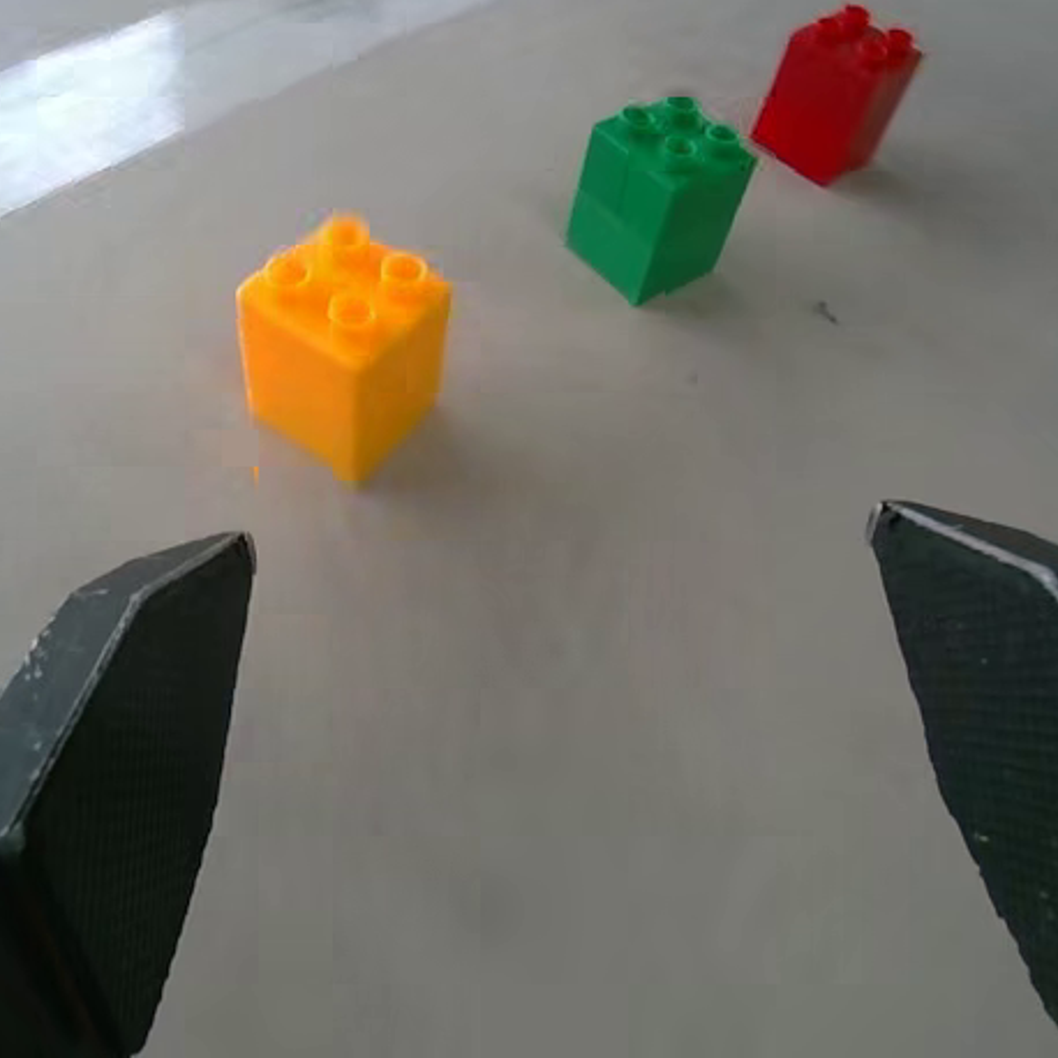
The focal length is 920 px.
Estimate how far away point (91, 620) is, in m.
0.073
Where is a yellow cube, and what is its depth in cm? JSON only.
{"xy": [343, 343], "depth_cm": 17.6}
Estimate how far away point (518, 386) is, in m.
0.223
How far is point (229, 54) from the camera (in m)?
0.303
